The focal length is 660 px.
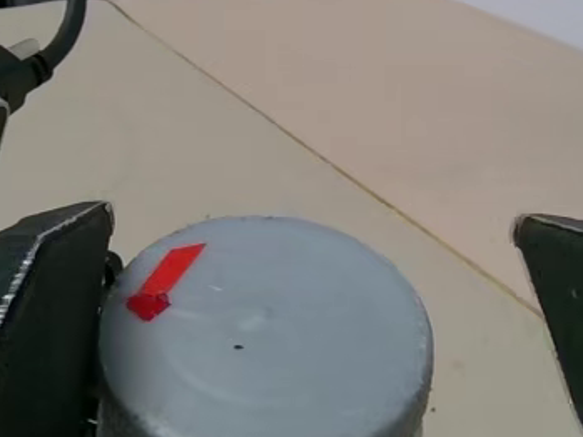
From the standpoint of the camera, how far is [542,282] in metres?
0.095

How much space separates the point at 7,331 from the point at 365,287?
5.1cm

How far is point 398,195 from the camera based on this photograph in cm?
40.4

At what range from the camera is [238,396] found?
0.267ft

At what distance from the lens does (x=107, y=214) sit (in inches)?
3.85

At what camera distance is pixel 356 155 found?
1.439ft

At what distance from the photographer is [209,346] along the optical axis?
3.42 inches

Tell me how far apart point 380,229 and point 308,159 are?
0.080 meters

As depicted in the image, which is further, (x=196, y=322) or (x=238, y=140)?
(x=238, y=140)

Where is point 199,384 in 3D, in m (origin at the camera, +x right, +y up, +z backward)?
(-0.011, -0.020, -0.082)

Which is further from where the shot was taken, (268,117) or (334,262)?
(268,117)

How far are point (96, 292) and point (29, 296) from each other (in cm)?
2.4

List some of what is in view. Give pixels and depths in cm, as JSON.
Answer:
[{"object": "grey ribbed lid", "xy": [258, 347], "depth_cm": 8.7}]

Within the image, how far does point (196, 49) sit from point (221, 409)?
0.513 meters

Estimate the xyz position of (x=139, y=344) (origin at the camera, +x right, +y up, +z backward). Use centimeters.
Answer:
(-2.0, -1.6, -8.7)

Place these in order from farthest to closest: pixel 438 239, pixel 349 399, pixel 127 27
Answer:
pixel 127 27, pixel 438 239, pixel 349 399

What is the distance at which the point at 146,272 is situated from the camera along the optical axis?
9.5 cm

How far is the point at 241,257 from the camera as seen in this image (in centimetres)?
10.0
